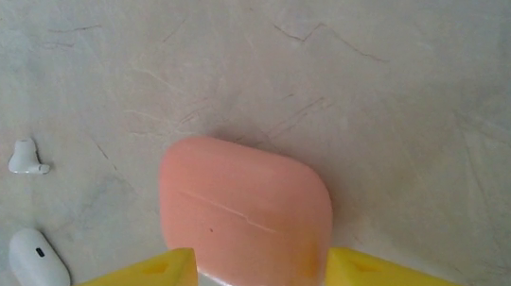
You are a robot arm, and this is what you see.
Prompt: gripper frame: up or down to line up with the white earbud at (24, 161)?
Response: Down

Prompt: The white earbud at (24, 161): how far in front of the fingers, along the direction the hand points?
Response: About 12.7 cm

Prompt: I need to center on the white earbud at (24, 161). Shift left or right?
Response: Left

